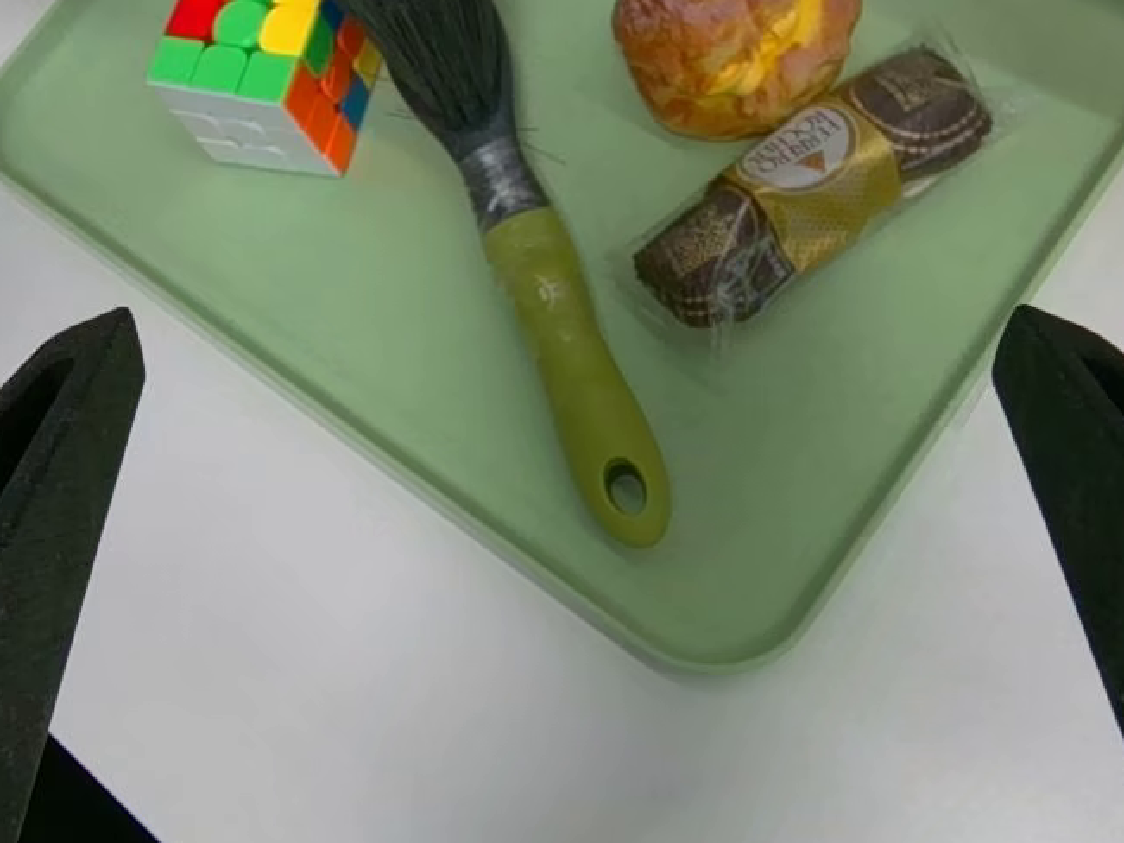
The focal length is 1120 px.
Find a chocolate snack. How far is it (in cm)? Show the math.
Location: (893, 128)
Endpoints: (659, 300), (962, 74)
Size in pixels = √((962 - 659)² + (300 - 74)²) = 378 px
Physical size ≈ 11.5 cm
Depth = focal length × physical size / size in pixels = 1120 × 11.5 / 378 = 34.1 cm
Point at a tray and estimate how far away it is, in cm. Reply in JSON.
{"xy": [325, 270], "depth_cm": 40.8}
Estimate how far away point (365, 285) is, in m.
0.402
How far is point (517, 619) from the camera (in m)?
0.355
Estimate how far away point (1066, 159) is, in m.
0.355
